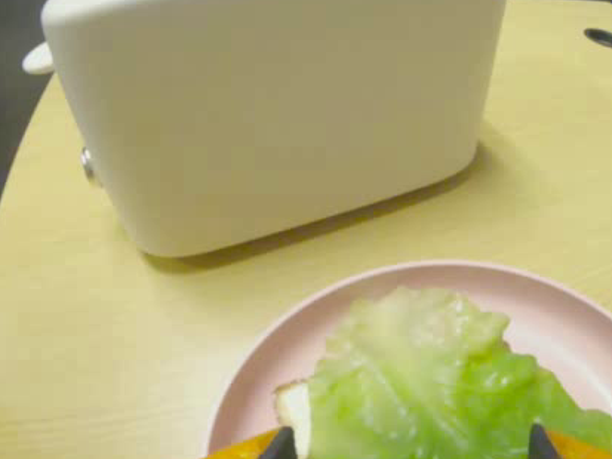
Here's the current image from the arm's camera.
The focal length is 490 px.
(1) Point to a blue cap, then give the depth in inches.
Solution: can't see any blue cap
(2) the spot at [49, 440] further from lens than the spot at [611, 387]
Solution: yes
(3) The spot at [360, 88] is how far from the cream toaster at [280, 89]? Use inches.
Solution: 1.5
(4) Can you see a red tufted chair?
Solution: no
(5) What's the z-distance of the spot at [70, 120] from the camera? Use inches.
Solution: 16.0
